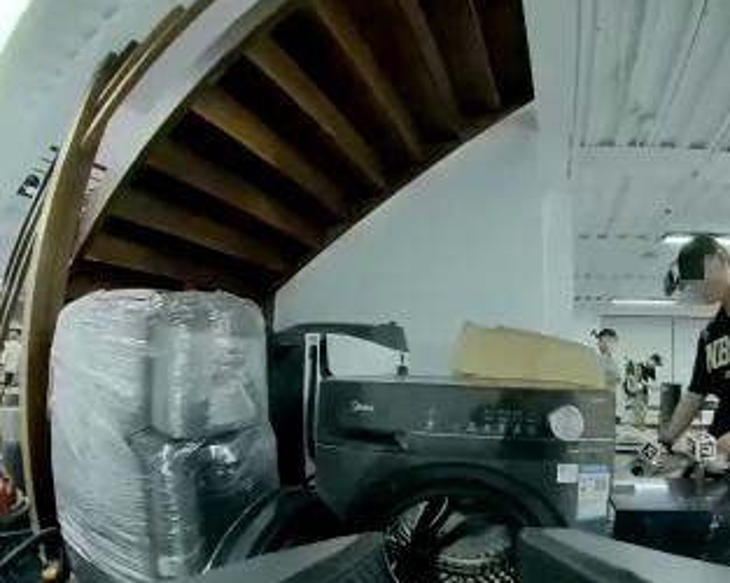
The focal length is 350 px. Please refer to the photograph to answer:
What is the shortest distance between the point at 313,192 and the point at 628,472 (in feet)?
6.106

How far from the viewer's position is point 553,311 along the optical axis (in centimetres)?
200.8

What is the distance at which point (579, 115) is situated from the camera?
6.573 feet

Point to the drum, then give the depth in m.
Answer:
[453,560], 0.851 m

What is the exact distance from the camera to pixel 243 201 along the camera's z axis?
173.9 centimetres

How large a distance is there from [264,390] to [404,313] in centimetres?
98.7

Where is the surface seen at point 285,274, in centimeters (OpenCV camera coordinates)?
(-50.6, -11.6, 232.6)

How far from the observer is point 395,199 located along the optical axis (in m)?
2.139

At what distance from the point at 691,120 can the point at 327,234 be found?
2518 mm

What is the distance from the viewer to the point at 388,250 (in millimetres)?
2097

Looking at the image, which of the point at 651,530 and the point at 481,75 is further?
the point at 481,75

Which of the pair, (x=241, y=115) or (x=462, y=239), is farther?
(x=462, y=239)

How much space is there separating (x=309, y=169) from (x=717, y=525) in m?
2.077

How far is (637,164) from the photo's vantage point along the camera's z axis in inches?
83.15

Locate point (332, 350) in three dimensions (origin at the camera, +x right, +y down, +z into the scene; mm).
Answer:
(-147, 256, 1550)

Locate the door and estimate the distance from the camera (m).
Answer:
[241,535], 0.330 m

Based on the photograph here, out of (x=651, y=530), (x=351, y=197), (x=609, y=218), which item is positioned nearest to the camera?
(x=651, y=530)

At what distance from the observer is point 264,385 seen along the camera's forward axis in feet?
3.994

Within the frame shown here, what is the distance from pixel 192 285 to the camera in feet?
6.393
